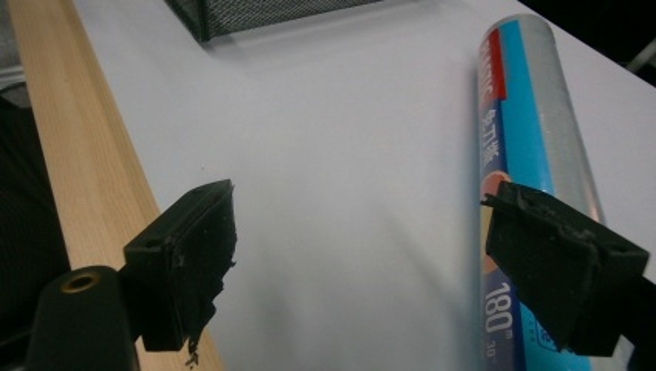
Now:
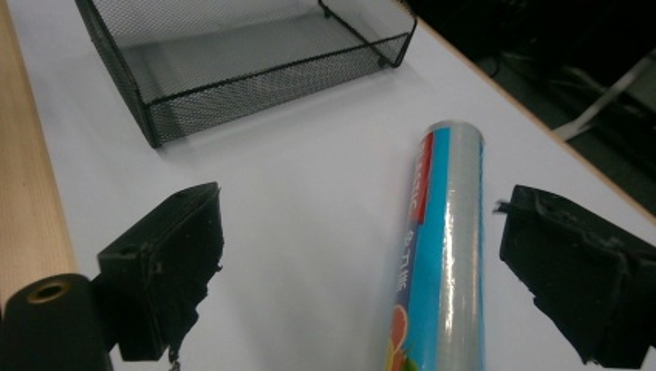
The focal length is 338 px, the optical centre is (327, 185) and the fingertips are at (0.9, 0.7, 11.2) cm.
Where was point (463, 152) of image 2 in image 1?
[537, 38]
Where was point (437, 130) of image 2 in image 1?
[502, 25]
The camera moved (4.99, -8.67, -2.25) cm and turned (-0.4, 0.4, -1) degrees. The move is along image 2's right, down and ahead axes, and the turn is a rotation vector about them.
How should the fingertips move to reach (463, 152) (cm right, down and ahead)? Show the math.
Match in image 1: (537, 38)
Lens distortion: small
Corrected for the turn = (537, 38) rotated by (0.4, -0.4, 1) degrees = (537, 39)
Disparity in y = 39 - 152 = -113 px
Pixels from centre = 39 - 185 = -146 px
Depth = (focal length * move down - pixels from centre * move ahead) / disparity = (338 * (-8.67) - (-146) * (-2.25)) / (-113) = (-2930.46 - 328.5) / (-113) = -3258.96 / (-113) = 28.8 cm
Right of the camera = (x - centre x) * depth / focal length = (463 - 327) * 28.8 / 338 = 11.6 cm
Down from the camera = (y - centre y) * depth / focal length = (152 - 185) * 28.8 / 338 = -2.8 cm
Offset = (right, down, depth) - fingertips = (11.6, -2.8, 28.8) - (0.9, 0.7, 11.2) = (10.7, -3.5, 17.6) cm
Between the fingers? no
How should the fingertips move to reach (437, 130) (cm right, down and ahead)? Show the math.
Match in image 1: (502, 25)
Lens distortion: small
Corrected for the turn = (502, 25) rotated by (0.4, -0.4, 1) degrees = (502, 26)
Disparity in y = 26 - 130 = -104 px
Pixels from centre = 26 - 185 = -159 px
Depth = (focal length * move down - pixels from centre * move ahead) / disparity = (338 * (-8.67) - (-159) * (-2.25)) / (-104) = (-2930.46 - 357.75) / (-104) = -3288.21 / (-104) = 31.6 cm
Right of the camera = (x - centre x) * depth / focal length = (437 - 327) * 31.6 / 338 = 10.3 cm
Down from the camera = (y - centre y) * depth / focal length = (130 - 185) * 31.6 / 338 = -5.1 cm
Offset = (right, down, depth) - fingertips = (10.3, -5.1, 31.6) - (0.9, 0.7, 11.2) = (9.4, -5.8, 20.4) cm
Between the fingers? no
